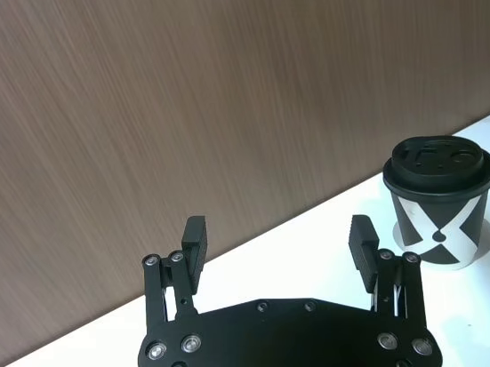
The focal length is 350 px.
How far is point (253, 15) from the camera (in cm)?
36.4
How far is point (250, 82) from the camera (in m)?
0.384
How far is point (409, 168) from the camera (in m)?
0.291
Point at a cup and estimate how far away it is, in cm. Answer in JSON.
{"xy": [439, 178], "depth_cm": 27.4}
